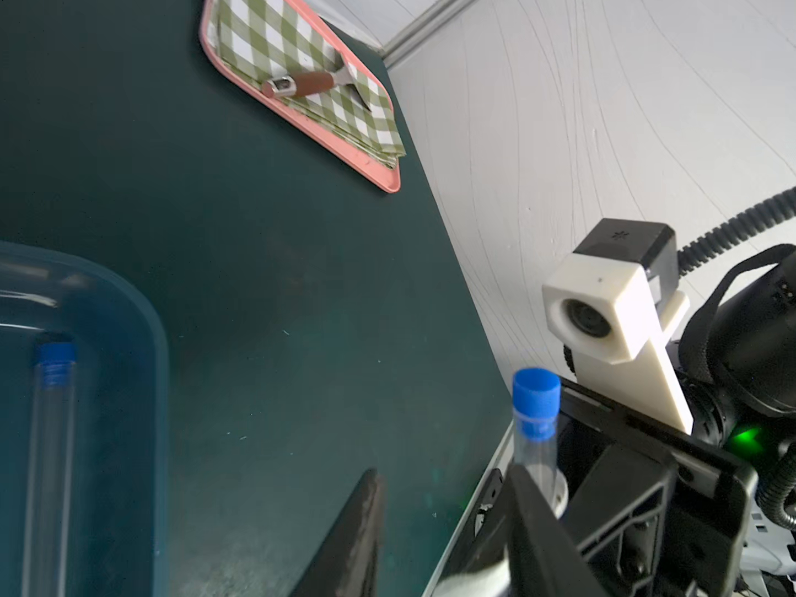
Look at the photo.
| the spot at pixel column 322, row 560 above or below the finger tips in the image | below |
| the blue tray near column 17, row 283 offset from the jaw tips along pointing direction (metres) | 0.100 |
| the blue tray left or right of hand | left |
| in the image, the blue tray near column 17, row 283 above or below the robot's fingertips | above |
